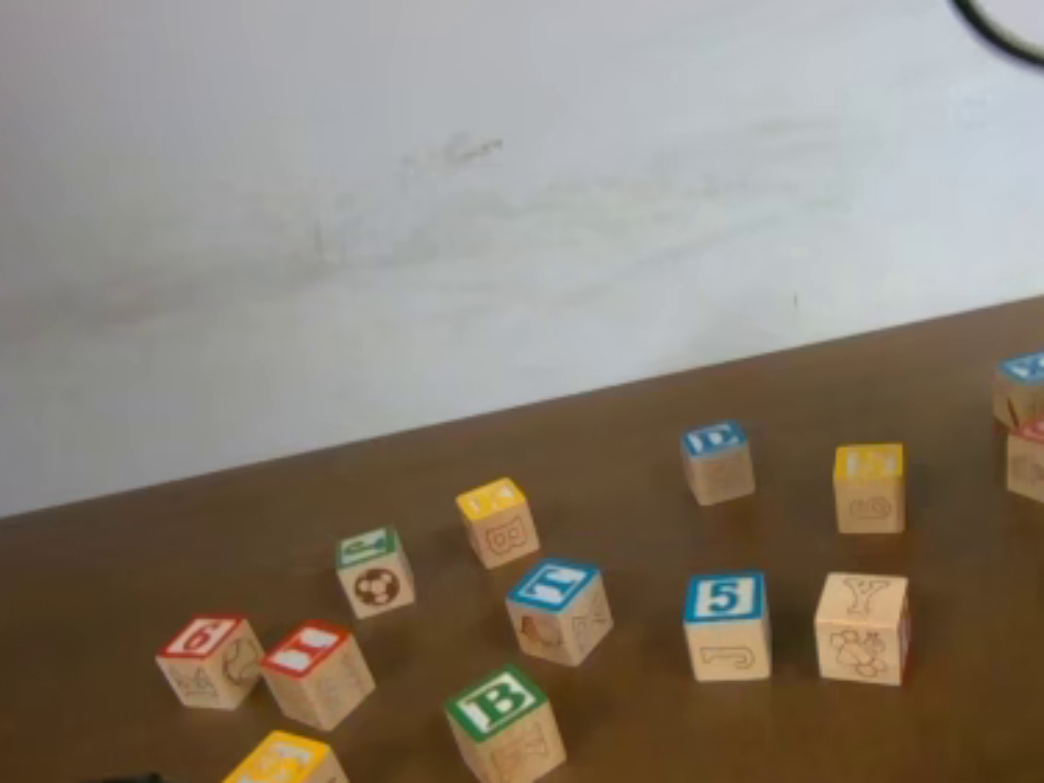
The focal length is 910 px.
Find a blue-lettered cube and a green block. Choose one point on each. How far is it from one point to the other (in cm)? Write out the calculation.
Blue-lettered cube: at (726, 595), depth ≈ 35.2 cm
Green block: at (503, 695), depth ≈ 32.6 cm
Gap in the image plane ≈ 8.9 cm
Depth gap = 35.2 − 32.6 = 2.6 cm
Straight-line distance = √(gap in the image plane² + depth gap²) = √(8.9² + 2.6²) = 9.3 cm
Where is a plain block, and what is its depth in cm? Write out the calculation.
Location: (862, 612)
Opposite edges: (859, 682), (866, 577)
Apparent size = √((866 − 859)² + (682 − 577)²) = 105 px
Physical size ≈ 3.9 cm
Distance from the camera = focal length × physical size ÷ apparent size = 910 × 3.9 ÷ 105 = 33.8 cm
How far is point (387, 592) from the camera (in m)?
0.438
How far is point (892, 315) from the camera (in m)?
0.614
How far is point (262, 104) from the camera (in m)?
0.519
